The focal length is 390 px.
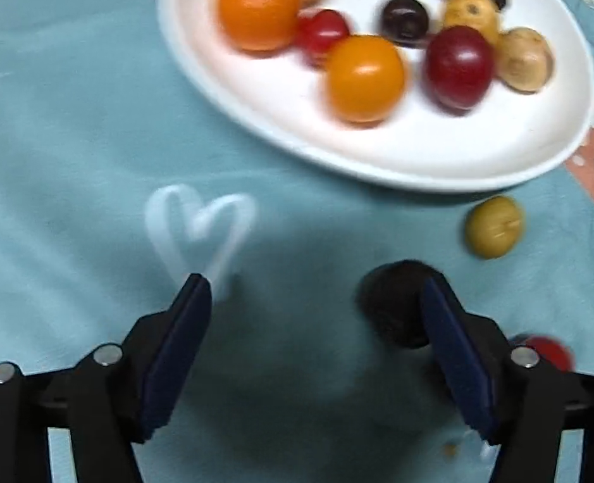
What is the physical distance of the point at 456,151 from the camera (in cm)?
17.1

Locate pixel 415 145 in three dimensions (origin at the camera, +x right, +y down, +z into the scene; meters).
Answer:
(0.055, -0.043, 0.169)

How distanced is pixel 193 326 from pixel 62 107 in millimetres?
145

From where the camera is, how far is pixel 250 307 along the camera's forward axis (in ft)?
0.491

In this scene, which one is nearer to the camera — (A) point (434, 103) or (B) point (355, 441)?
(B) point (355, 441)

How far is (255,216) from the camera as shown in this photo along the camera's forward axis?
16.1cm

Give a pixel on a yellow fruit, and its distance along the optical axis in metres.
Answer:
(493, 226), 0.147 metres

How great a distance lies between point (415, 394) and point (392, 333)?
3.3 cm

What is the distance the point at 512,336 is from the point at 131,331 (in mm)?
150

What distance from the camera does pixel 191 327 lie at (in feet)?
0.340

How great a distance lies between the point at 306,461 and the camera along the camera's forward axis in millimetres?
133

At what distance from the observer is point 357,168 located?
0.436 feet

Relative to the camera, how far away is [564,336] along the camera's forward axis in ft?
0.495

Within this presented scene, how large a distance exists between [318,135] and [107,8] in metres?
0.164

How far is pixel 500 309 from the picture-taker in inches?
6.06

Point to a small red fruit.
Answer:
(549, 351)

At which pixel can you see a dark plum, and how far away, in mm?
(391,302), 131 mm

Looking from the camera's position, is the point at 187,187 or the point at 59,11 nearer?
the point at 187,187

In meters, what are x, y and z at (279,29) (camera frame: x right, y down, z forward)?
(-0.009, -0.098, 0.161)

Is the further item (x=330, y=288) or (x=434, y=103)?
(x=434, y=103)
